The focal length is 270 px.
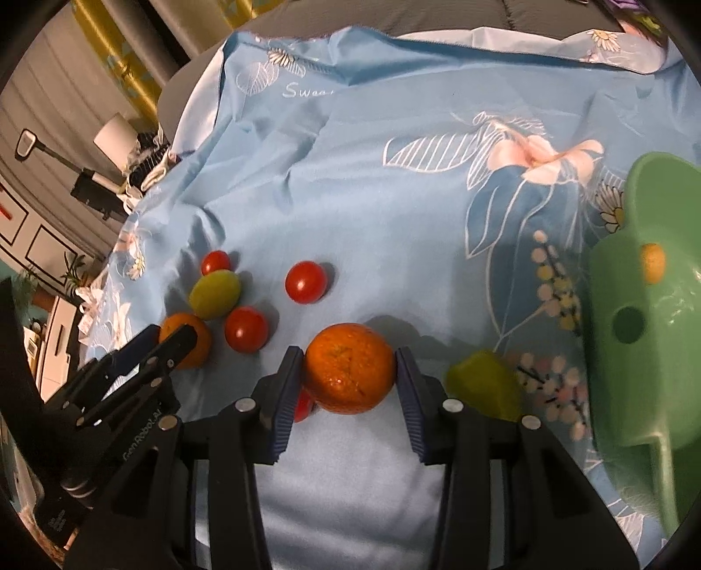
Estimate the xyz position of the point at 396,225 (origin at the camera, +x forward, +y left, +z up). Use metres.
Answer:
(0.183, -0.031, 0.043)

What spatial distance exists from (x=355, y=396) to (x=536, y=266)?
101mm

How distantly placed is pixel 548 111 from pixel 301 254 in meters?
0.30

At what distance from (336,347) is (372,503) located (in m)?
0.09

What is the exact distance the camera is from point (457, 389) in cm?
10.2

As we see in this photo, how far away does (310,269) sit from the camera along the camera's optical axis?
16.7cm

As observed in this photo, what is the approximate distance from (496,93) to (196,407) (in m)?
0.43

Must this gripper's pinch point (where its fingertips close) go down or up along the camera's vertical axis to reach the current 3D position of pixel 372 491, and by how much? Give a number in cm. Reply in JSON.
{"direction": "down", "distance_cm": 7.0}

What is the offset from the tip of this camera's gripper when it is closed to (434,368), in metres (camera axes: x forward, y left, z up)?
(0.004, -0.042, -0.006)

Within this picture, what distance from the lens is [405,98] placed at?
268mm

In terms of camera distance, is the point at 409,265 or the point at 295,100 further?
the point at 295,100

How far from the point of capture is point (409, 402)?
88 mm

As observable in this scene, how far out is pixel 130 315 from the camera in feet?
0.79

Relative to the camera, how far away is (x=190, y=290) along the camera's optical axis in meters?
0.21

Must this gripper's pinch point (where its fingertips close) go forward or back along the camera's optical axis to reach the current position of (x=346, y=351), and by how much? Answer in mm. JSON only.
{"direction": "back", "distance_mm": 31}

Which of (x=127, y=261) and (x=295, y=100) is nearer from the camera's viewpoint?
(x=127, y=261)

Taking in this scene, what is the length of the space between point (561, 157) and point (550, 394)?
0.14m

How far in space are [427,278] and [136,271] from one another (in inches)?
15.06

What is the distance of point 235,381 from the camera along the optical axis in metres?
0.17

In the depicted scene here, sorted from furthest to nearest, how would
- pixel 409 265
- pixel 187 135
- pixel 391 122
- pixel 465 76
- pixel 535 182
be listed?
pixel 187 135 > pixel 465 76 > pixel 391 122 > pixel 409 265 > pixel 535 182

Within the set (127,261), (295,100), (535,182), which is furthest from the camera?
(295,100)

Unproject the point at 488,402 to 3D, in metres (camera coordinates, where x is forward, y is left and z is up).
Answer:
(0.091, -0.055, -0.047)

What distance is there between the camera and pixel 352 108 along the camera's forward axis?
11.45 inches

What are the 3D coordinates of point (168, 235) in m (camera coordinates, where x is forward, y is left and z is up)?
(0.282, 0.235, 0.066)

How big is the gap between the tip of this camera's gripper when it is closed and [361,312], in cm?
4.0

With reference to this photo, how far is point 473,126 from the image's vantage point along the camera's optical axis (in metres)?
0.20
